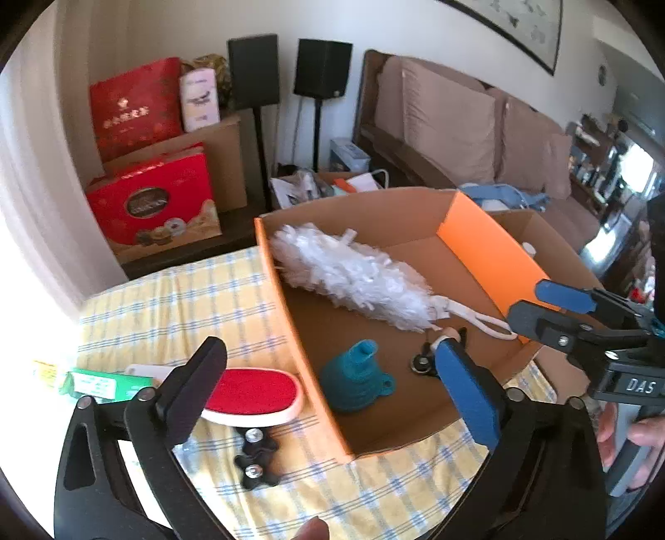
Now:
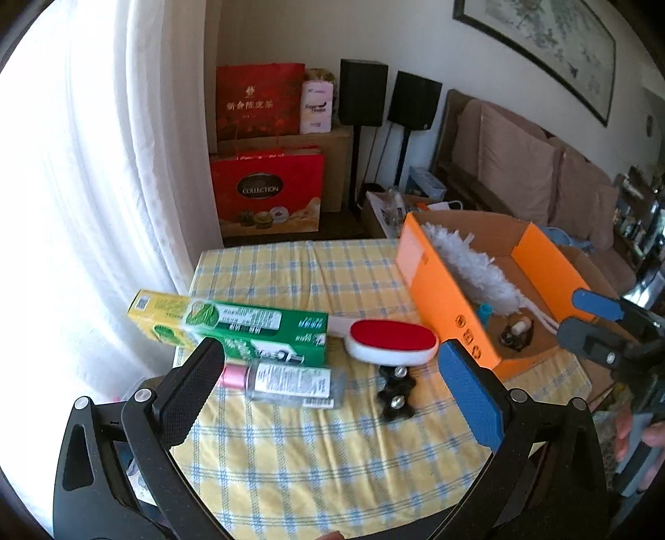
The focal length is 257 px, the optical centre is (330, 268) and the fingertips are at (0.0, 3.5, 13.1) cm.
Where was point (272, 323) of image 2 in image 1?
[109, 392]
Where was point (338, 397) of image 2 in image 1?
[194, 460]
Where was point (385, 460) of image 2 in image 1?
[254, 527]
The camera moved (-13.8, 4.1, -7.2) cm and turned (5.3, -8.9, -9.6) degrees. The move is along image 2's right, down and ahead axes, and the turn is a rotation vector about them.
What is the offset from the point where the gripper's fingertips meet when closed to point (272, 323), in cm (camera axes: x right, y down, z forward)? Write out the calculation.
Match in image 1: (109, 392)
Lens distortion: too large to triangulate
Depth by eye ≈ 23.8 cm
Right of the camera ≈ -5.5 cm
Down from the camera ≈ 5.3 cm
Offset = (right, down, depth) - fingertips = (-5.5, 5.3, 23.8) - (0.0, 3.5, 13.1) = (-5.5, 1.8, 10.7) cm
Is that point where the fingertips would close? no
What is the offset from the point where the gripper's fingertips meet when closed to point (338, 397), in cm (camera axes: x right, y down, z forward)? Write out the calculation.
Match in image 1: (194, 460)
Lens distortion: too large to triangulate
Depth by eye ≈ 21.9 cm
Right of the camera ≈ 0.8 cm
Down from the camera ≈ 12.1 cm
Offset = (right, down, depth) - fingertips = (0.8, 12.1, 21.9) - (0.0, 3.5, 13.1) = (0.8, 8.6, 8.8) cm
Is that point where the fingertips would close? no
